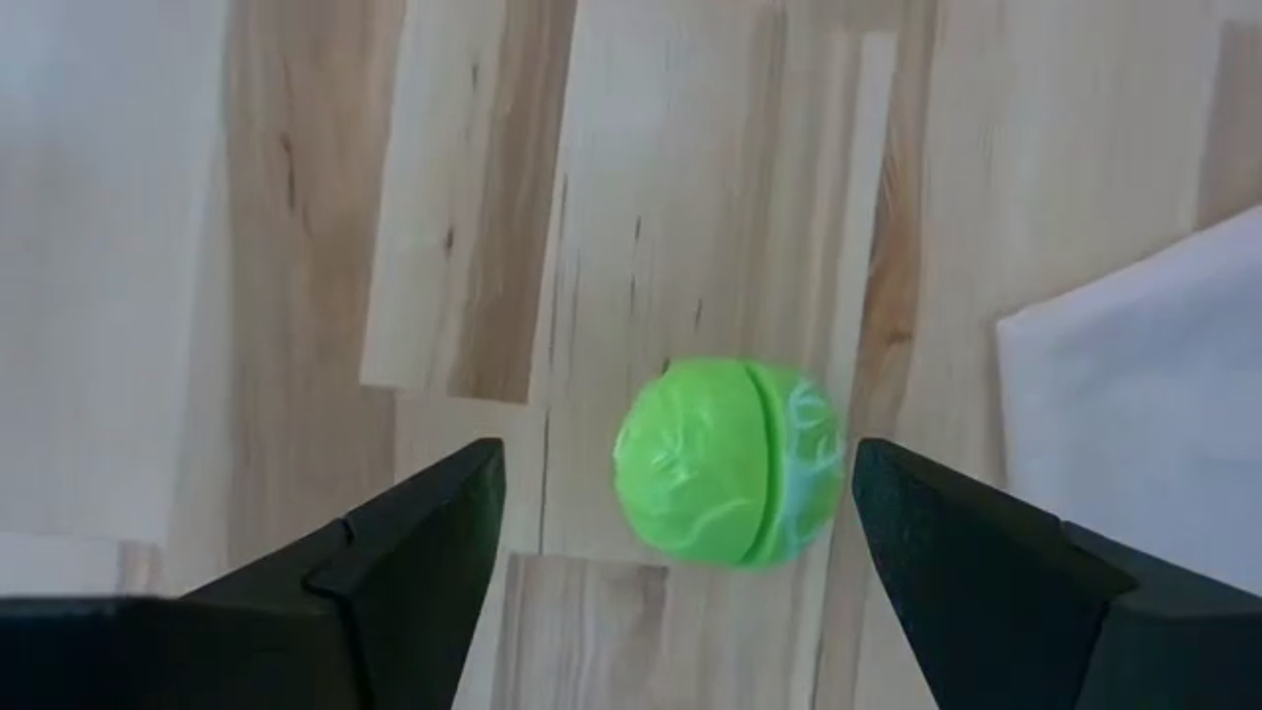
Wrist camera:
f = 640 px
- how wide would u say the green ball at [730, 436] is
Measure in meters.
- 0.051 meters
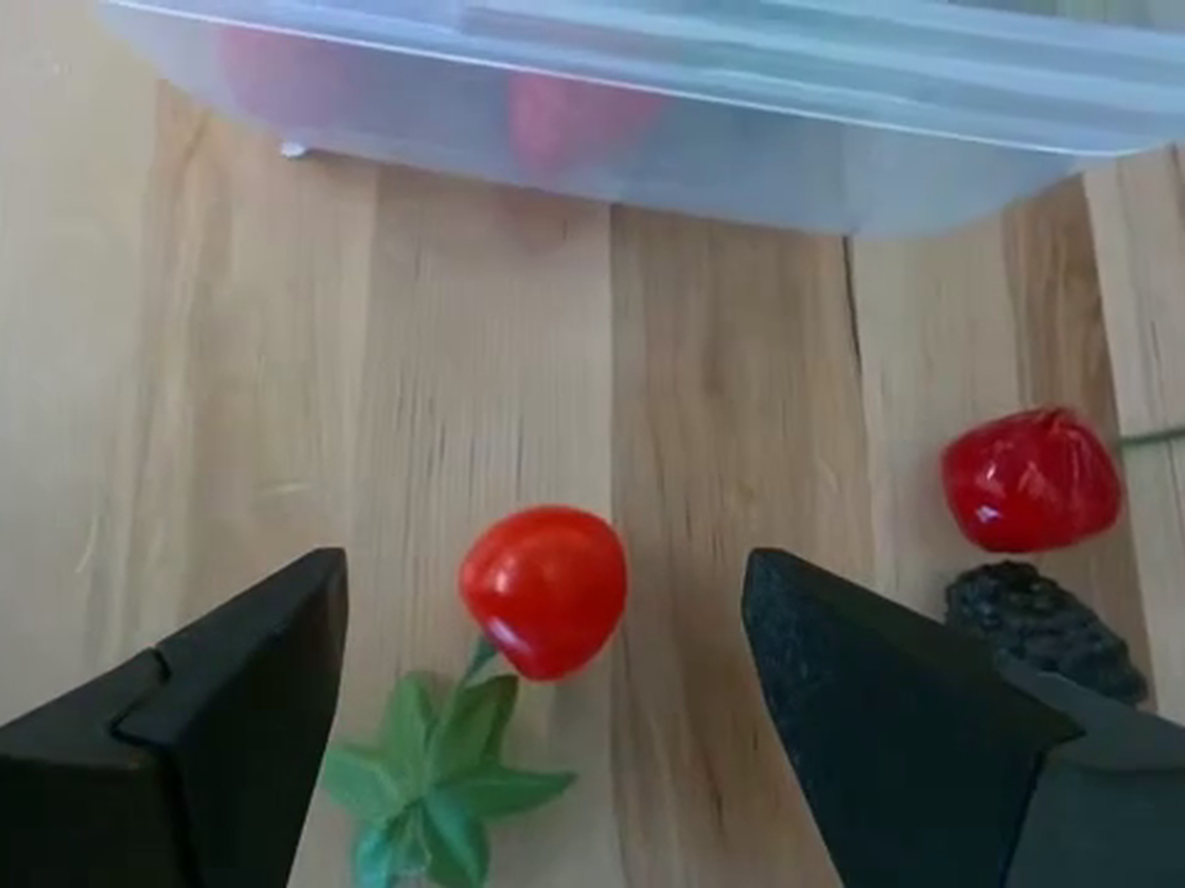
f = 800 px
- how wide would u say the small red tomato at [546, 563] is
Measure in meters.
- 0.024 meters
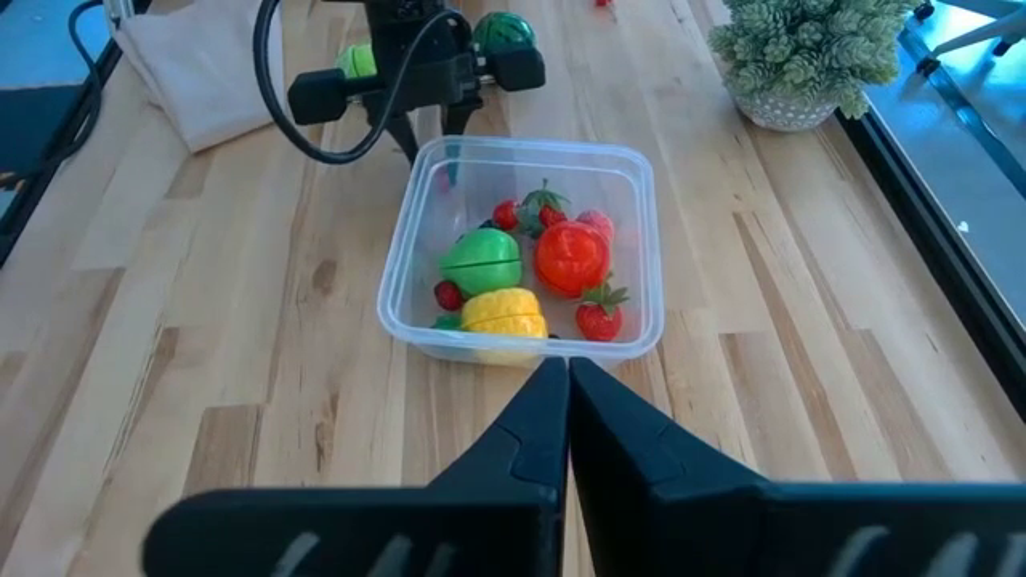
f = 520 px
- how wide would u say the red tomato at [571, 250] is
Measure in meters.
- 0.052 meters
